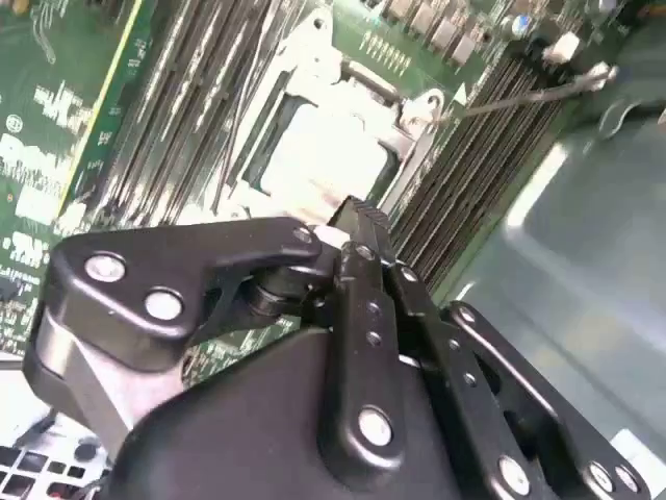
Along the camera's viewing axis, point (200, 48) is 5.8 in out.
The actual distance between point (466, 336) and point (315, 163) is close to 3.6 in.
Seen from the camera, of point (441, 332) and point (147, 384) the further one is point (441, 332).
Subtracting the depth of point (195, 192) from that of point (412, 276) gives -1.4 in.
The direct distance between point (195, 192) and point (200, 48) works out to 2.1 in.
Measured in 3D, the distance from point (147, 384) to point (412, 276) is 3.4 in.
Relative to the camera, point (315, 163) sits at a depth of 6.6 in.
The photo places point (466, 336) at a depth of 4.5 in.
